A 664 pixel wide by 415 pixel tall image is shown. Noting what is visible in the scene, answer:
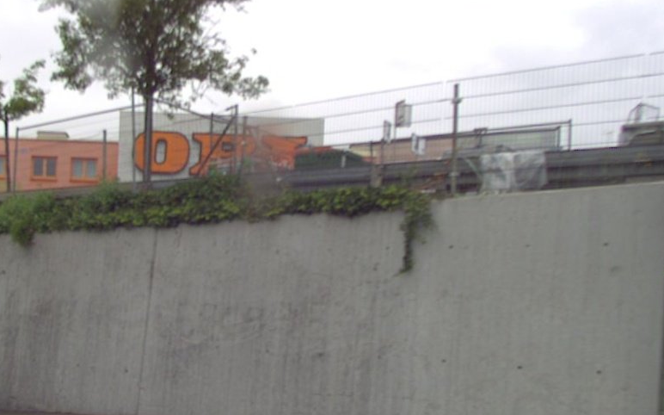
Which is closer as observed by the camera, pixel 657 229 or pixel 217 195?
pixel 657 229

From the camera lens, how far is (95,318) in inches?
466

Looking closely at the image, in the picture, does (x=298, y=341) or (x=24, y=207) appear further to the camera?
(x=24, y=207)

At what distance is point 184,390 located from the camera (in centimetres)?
1082

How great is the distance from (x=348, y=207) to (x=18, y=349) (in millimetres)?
5895

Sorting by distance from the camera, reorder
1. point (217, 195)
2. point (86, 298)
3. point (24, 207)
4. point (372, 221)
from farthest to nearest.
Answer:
point (24, 207) → point (86, 298) → point (217, 195) → point (372, 221)

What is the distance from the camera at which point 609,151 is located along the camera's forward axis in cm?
960

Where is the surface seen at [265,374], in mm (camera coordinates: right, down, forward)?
(-804, 1955, 10277)

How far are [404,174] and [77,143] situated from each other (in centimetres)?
3632

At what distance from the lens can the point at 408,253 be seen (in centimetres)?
971

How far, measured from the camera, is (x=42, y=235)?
12.7 metres

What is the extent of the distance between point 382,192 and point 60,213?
17.6 feet

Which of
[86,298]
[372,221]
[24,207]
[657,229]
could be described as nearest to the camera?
[657,229]

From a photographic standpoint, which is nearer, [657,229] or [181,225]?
[657,229]

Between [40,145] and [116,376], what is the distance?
3501 centimetres

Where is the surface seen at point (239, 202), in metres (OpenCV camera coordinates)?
(-1.18, -0.07, 10.88)

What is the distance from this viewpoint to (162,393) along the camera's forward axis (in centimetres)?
1097

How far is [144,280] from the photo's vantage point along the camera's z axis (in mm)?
11497

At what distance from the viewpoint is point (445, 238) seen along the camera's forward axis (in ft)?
31.3

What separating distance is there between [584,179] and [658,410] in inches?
88.4

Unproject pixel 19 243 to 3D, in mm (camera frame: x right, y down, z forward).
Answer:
(-4884, 499, 12911)

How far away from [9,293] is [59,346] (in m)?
1.48

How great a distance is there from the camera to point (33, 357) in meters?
12.3
